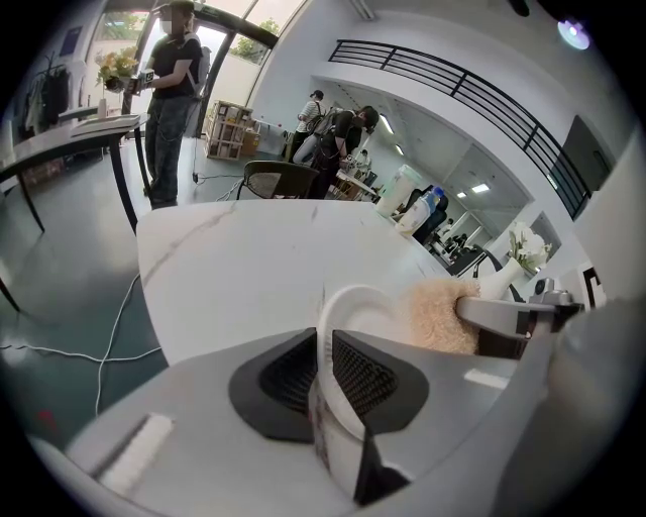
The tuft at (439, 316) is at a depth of thirteen centimetres.
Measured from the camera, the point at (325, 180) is one hundred sixty-six centimetres away.
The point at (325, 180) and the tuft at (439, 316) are one hundred eighty centimetres apart.
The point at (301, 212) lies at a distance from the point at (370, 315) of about nineteen centimetres.
